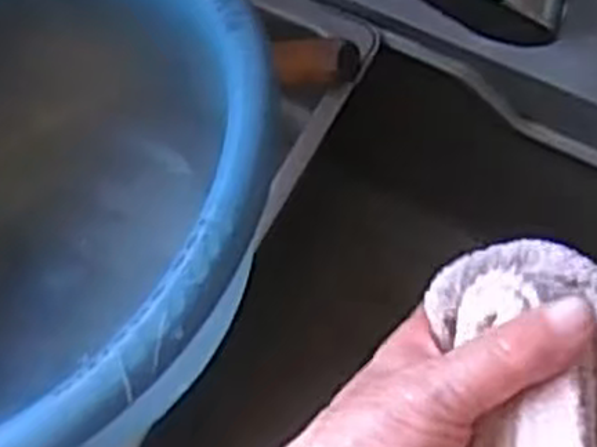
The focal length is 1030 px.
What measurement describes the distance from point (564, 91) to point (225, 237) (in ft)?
0.86

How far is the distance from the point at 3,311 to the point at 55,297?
30mm

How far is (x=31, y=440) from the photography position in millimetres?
372

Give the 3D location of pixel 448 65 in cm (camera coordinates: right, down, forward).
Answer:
(8.4, -8.9, 58.1)

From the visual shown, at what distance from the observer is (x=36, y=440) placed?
372 millimetres

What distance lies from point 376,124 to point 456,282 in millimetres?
386

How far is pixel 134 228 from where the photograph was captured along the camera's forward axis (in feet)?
1.85

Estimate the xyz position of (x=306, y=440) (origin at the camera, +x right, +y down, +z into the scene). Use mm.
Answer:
(2, 68, 328)

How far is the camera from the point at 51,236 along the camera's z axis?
22.63 inches

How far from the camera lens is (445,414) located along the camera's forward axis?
322mm

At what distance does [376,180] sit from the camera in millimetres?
751

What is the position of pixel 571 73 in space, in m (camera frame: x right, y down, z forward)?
(0.151, -0.083, 0.574)

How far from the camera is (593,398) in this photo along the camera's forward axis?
0.33m

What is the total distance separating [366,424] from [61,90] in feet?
1.12

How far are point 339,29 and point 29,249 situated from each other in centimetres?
21.3

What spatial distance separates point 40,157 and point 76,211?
4.0cm

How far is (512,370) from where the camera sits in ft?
1.06

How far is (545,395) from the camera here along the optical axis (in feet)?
1.07
